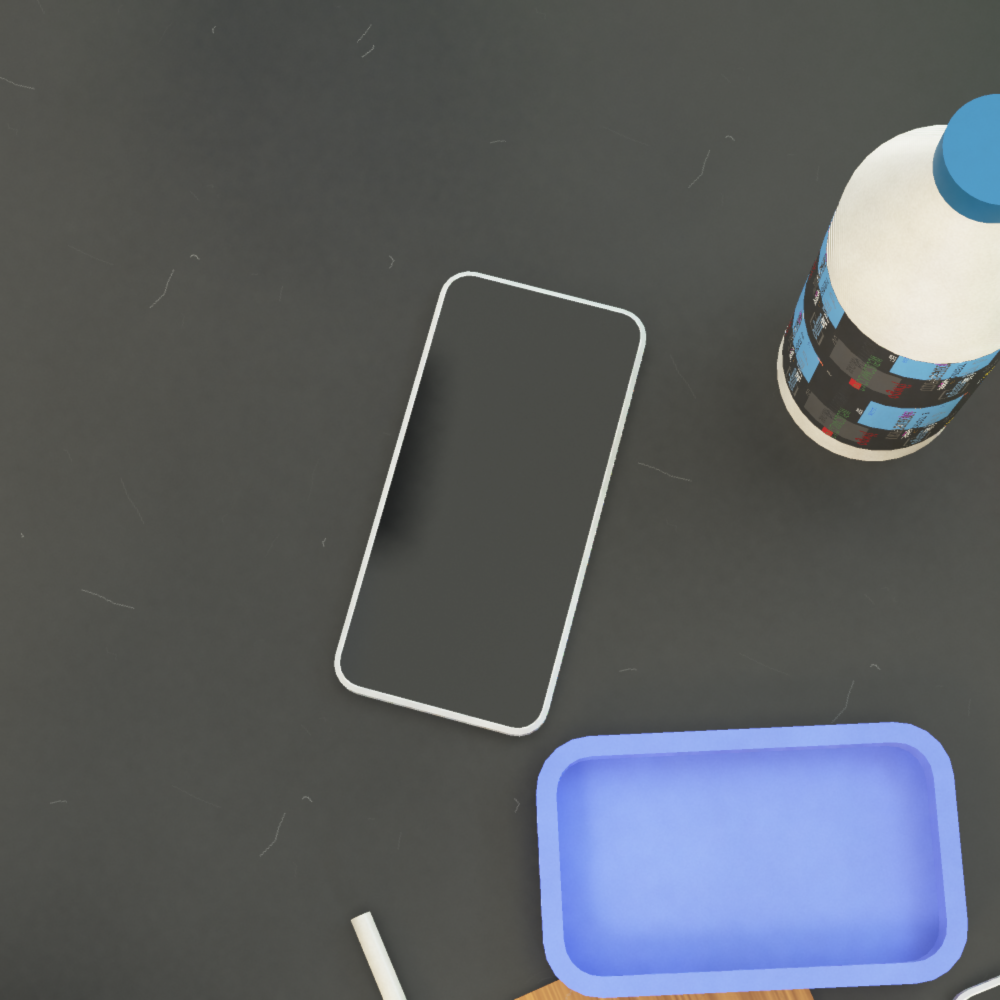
Operator: From the camera, how far is the tray located at 750,860? Give it in mm.
Robot: roughly 649 mm
Operator: Straight-line distance, the phone located at 491,504 to pixel 857,298? Give it in mm.
Robot: roughly 167 mm
Operator: Say which is nearer to the lens: pixel 661,12 or pixel 857,298.
Robot: pixel 857,298
Operator: distance camera the phone located at 491,504
Give it in mm.
Robot: roughly 674 mm
Operator: what is distance of pixel 380,621 to the camera
Give it in mm.
Robot: roughly 665 mm
Operator: At what distance from the camera does pixel 712,754 appear? Give it in mm.
Robot: roughly 657 mm
